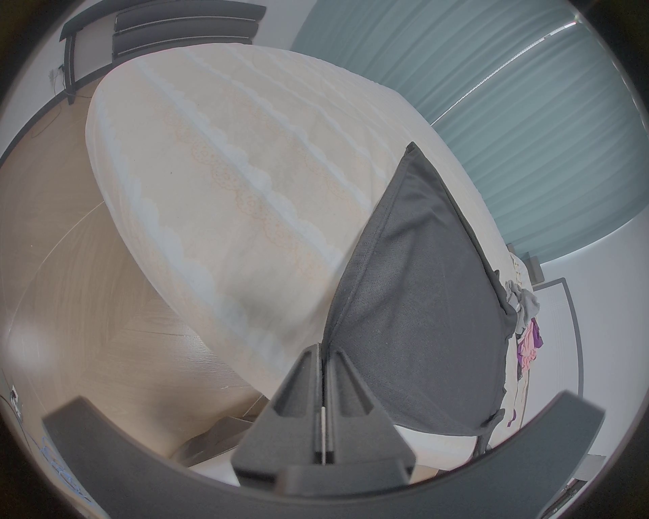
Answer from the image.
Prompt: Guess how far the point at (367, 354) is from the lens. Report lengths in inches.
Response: 4.5 in

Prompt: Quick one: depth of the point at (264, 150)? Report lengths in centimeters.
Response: 13.2 cm

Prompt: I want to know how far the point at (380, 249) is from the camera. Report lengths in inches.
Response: 6.1 in

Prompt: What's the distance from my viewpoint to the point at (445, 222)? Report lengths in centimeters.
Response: 25.6 cm

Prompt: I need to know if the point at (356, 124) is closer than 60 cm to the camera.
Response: Yep

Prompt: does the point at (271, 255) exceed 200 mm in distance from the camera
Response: Nope

